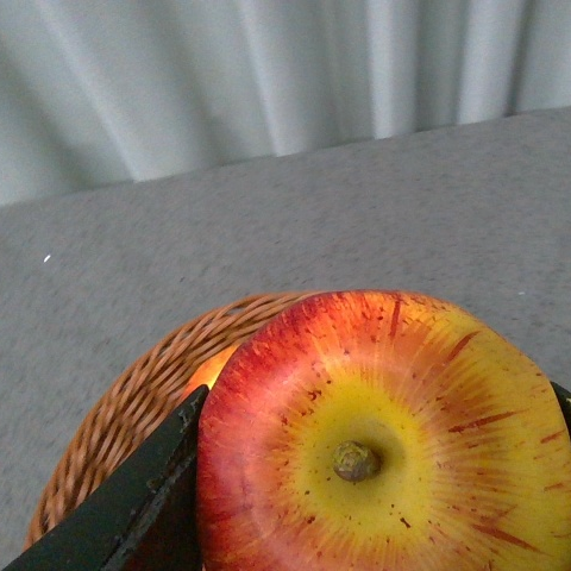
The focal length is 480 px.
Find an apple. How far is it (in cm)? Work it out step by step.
Position in the image: (386, 441)
Opposite edges: (202, 431), (566, 431)
Size in the image = 566 - 202 = 364 px
True size ≈ 5.8 cm
Depth = focal length × true size / size in the image = 480 × 5.8 / 364 = 7.6 cm
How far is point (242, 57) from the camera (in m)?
0.41
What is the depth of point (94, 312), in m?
0.37
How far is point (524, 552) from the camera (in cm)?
6.7
